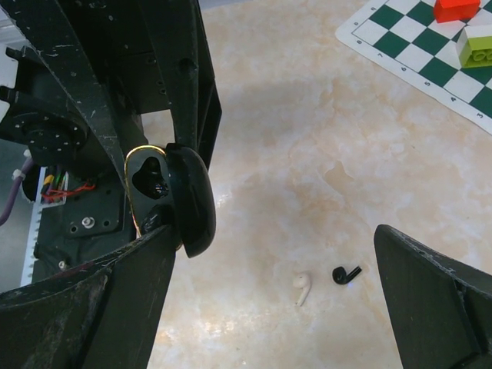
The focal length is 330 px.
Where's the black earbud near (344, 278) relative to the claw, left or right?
Right!
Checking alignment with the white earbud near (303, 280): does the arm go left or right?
Confirmed: right.
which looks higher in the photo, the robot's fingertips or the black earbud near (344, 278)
The robot's fingertips are higher in the photo.
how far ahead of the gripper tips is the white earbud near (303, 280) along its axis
The white earbud near (303, 280) is 6.5 cm ahead.
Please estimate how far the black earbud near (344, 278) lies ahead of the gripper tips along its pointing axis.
Around 6.5 cm to go.
